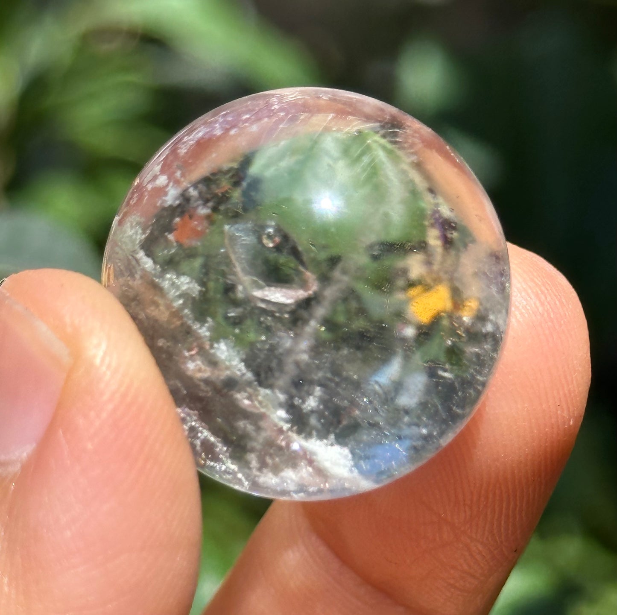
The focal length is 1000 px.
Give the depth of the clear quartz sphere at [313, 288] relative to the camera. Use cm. Roughly 6.3 cm
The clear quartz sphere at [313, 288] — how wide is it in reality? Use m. Roughly 0.026 m
